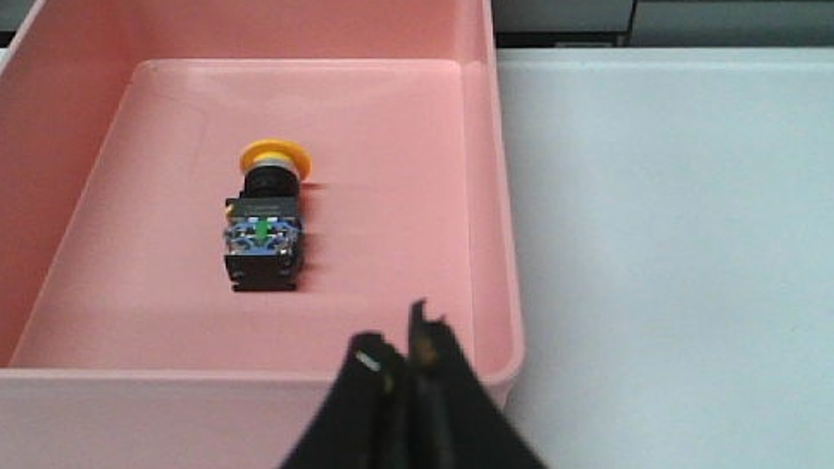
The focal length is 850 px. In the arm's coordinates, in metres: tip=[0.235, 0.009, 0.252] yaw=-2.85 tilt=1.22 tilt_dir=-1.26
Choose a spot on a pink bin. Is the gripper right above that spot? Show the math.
Pink bin: pixel (47, 325)
Where the gripper would land: below the picture
Error right in the picture ≈ -0.185 m
Error up in the picture ≈ 0.198 m
Picture right, in the arm's axes = (cos(yaw), sin(yaw)) = (cos(-2.85), sin(-2.85)) = (-0.958, -0.287)
Picture up, in the arm's axes = (-sin(yaw), cos(yaw)) = (0.287, -0.958)
Move = error right · picture right + error up · picture up = -0.185 · (-0.958, -0.287) + 0.198 · (0.287, -0.958) = (0.234, -0.137) m
Target = tip + move = (0.235, 0.009) + (0.234, -0.137) = (0.469, -0.128) m
Length of the move = √(0.234² + (-0.137)²) = 0.271 m
Lined up (within 0.02 m)? 0.271 ≥ 0.02, so no
